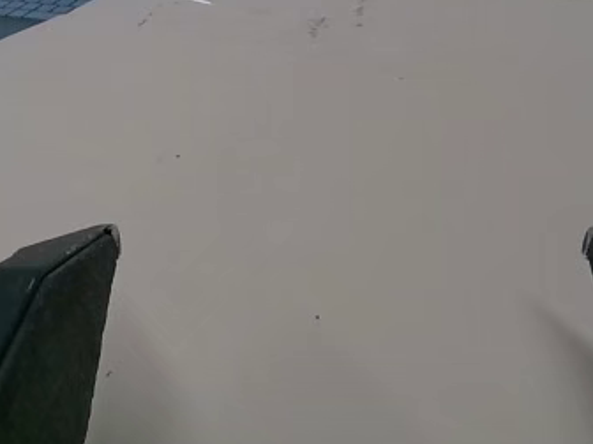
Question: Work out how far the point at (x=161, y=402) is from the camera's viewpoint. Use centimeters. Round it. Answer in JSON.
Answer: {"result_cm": 11}

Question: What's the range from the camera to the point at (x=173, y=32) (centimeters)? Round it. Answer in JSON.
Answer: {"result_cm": 24}

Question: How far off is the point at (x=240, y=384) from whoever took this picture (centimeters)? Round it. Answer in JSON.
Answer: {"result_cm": 11}

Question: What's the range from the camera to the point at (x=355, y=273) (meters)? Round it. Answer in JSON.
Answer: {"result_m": 0.14}

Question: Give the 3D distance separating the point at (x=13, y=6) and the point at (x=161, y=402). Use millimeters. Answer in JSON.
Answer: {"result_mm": 662}

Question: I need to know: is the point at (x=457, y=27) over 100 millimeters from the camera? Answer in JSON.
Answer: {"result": true}

